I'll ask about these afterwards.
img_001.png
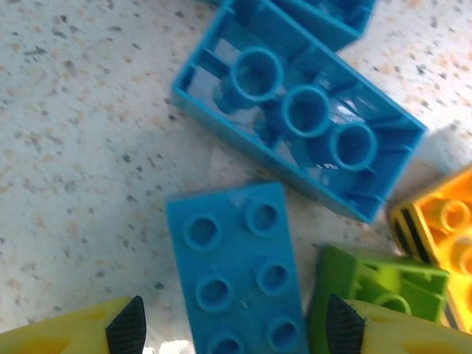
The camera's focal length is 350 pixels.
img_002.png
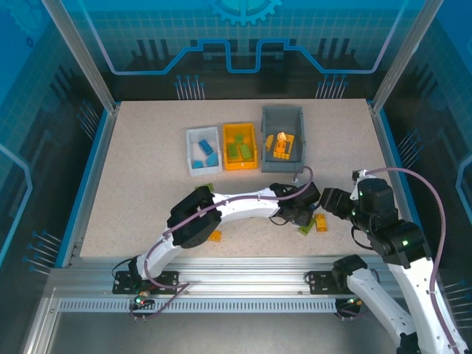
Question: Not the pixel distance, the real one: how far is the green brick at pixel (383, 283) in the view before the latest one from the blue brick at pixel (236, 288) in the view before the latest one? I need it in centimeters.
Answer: The segment joining the green brick at pixel (383, 283) in the view before the latest one and the blue brick at pixel (236, 288) in the view before the latest one has a length of 4.5 centimetres.

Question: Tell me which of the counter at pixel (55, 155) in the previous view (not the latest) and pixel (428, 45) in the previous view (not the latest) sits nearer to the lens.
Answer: Between the counter at pixel (55, 155) in the previous view (not the latest) and pixel (428, 45) in the previous view (not the latest), the one more in the foreground is the counter at pixel (55, 155) in the previous view (not the latest).

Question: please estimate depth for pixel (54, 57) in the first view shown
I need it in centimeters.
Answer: The photo places pixel (54, 57) in the first view shown at a depth of 9.6 centimetres.

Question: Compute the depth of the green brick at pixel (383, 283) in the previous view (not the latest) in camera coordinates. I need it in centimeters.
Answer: The distance between the camera and the green brick at pixel (383, 283) in the previous view (not the latest) comes out to 10.1 centimetres.

